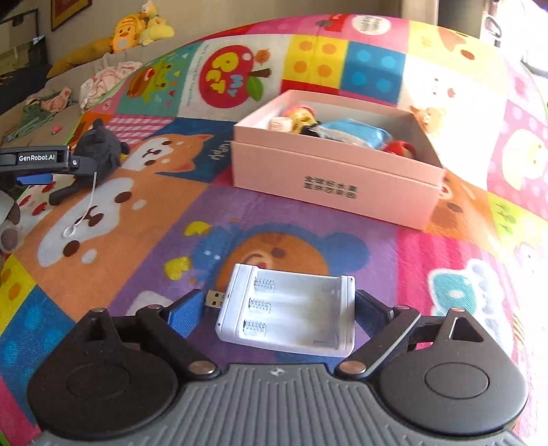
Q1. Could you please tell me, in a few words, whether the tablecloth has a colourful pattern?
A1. Yes, it's colourfully patterned.

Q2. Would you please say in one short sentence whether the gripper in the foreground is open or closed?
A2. The gripper is open, with its fingertips apart.

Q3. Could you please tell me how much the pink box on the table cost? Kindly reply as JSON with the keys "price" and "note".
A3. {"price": null, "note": "The price can't be told from the photo."}

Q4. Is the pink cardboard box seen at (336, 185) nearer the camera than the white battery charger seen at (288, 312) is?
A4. no

